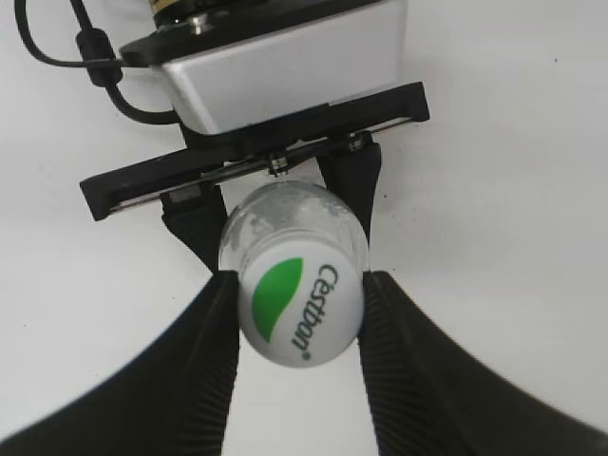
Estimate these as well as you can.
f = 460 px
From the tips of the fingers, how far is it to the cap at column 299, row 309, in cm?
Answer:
About 0.8 centimetres
